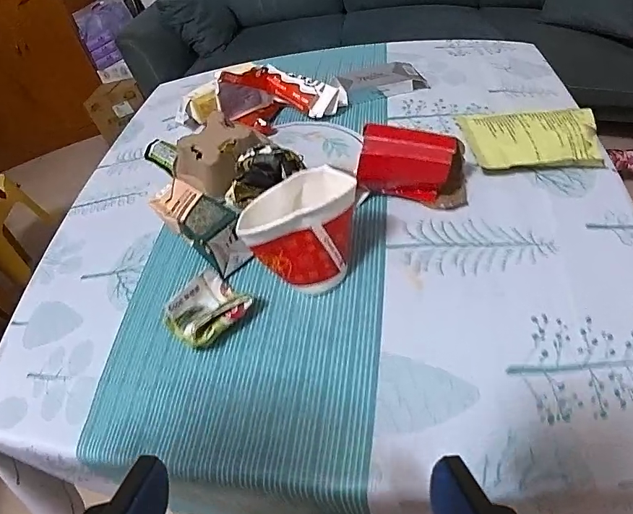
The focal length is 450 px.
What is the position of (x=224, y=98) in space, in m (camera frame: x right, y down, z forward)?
(-0.108, -0.196, 0.505)

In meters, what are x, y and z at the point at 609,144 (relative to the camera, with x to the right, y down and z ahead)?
(1.081, -0.475, 1.356)

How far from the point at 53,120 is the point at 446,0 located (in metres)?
2.166

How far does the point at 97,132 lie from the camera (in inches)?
90.51

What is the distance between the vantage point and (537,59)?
1.871 ft

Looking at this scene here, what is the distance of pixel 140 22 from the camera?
1379 millimetres

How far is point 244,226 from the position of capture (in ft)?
1.017

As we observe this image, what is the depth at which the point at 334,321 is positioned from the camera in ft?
1.060

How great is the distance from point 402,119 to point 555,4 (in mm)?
1348

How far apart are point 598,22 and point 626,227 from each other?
135.8 centimetres

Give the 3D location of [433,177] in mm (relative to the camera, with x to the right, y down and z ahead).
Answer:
(99, -70, 364)

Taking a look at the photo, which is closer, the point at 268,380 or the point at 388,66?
the point at 268,380

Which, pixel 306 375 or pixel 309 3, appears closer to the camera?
pixel 306 375

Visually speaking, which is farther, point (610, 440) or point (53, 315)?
point (53, 315)

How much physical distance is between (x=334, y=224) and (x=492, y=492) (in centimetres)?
20.6

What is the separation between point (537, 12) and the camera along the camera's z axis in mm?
1434

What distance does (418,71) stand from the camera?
1.890 feet

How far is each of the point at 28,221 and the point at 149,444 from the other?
212.1cm

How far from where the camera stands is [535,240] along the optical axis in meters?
0.339

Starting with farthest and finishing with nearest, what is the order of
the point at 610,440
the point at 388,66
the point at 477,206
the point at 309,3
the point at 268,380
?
the point at 309,3
the point at 388,66
the point at 477,206
the point at 268,380
the point at 610,440

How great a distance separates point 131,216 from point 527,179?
423 mm

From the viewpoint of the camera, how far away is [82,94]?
208.5 centimetres

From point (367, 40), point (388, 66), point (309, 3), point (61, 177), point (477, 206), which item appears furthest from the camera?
point (61, 177)
